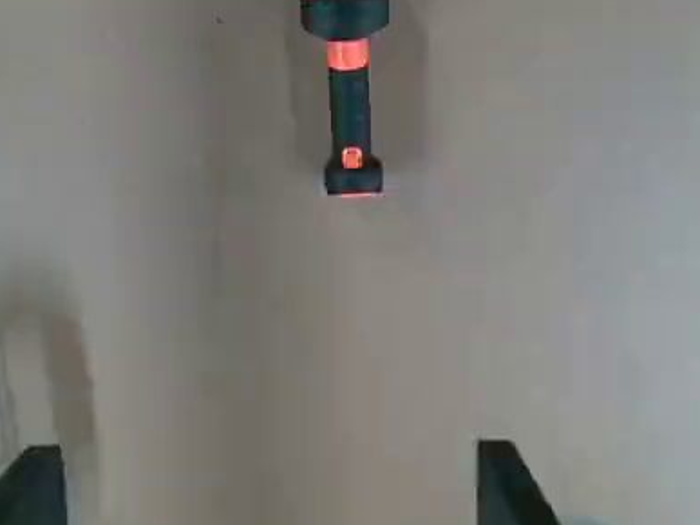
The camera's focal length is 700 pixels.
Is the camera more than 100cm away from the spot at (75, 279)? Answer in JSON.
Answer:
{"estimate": false}
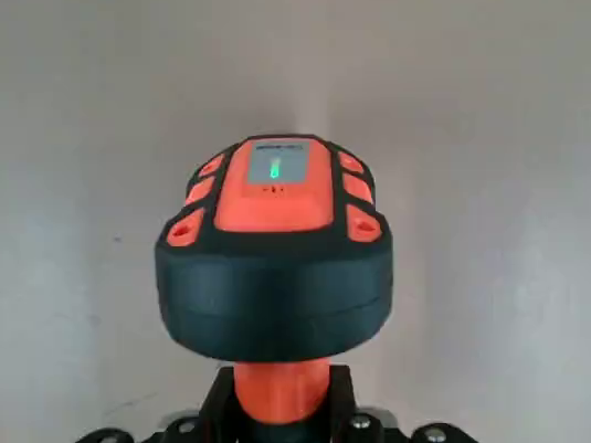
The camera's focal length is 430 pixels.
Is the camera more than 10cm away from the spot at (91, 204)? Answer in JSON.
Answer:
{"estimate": true}
